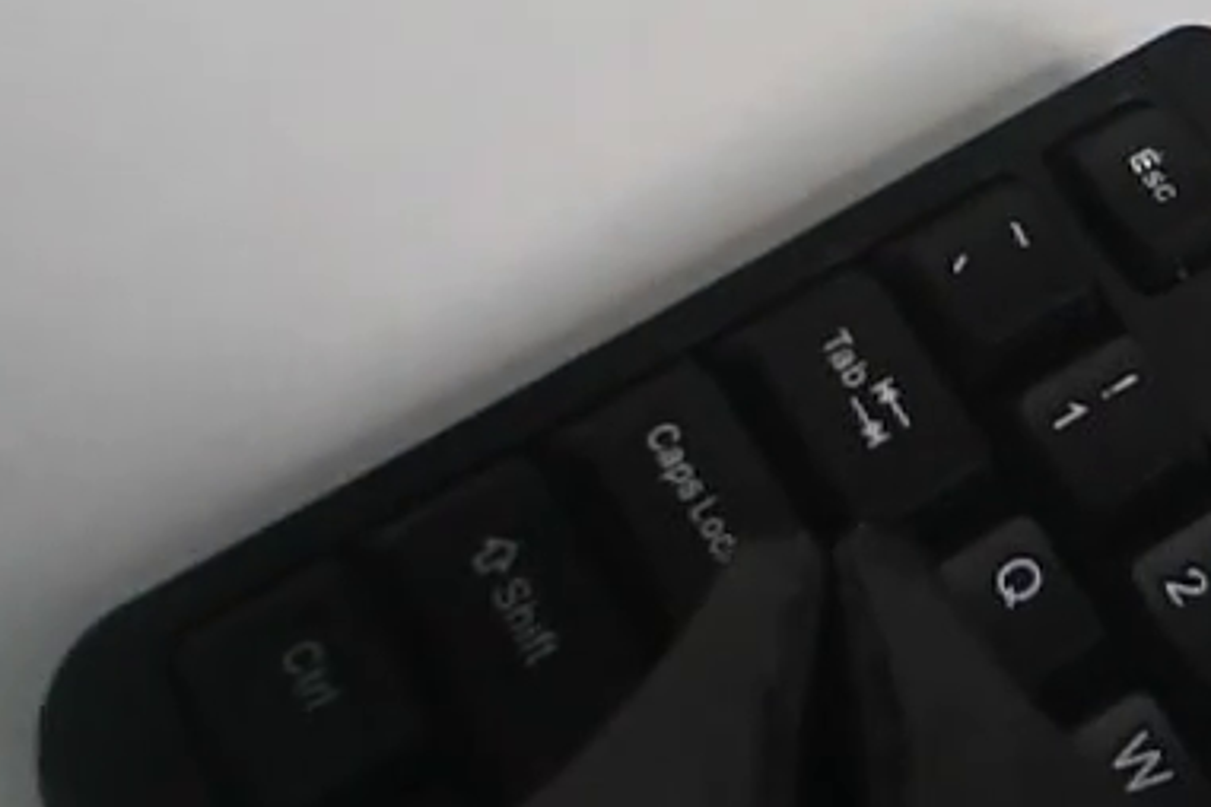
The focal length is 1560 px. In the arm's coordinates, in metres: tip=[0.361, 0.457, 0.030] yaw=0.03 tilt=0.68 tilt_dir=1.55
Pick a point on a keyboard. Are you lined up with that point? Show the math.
Keyboard: pixel (1155, 189)
Going straight down, the gripper lands at: (795, 748)
Gap right in the image ≈ 0.036 m
Gap up in the image ≈ 0.055 m
Image right, in the arm's axes = (cos(yaw), sin(yaw)) = (cos(0.03), sin(0.03)) = (1.000, 0.030)
Image up, in the arm's axes = (-sin(yaw), cos(yaw)) = (-0.030, 1.000)
Move = gap right · image right + gap up · image up = 0.036 · (1.000, 0.030) + 0.055 · (-0.030, 1.000) = (0.034, 0.056) m
New position = tip + move = (0.361, 0.457) + (0.034, 0.056) = (0.395, 0.513) m
Length of the move = √(0.034² + 0.056²) = 0.066 m
Lined up (within 0.02 m)? 0.066 ≥ 0.02, so no
